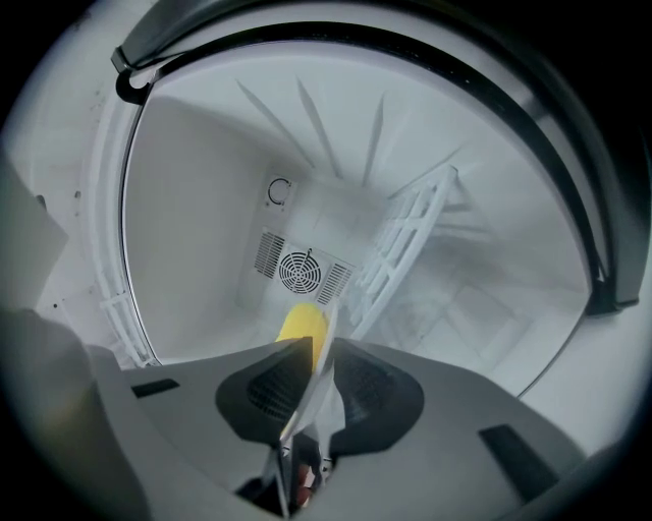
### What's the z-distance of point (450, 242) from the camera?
about 20.3 cm

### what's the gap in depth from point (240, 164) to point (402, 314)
about 8.0 cm

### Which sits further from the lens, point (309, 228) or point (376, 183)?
point (309, 228)

